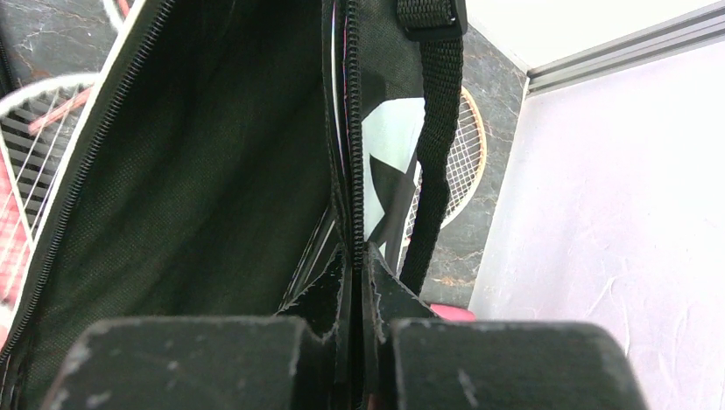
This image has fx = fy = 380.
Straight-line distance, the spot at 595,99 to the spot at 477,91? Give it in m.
0.155
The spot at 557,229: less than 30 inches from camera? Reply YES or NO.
YES.
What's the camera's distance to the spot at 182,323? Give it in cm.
3.4
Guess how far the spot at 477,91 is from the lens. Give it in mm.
495
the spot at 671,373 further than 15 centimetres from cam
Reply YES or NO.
YES.
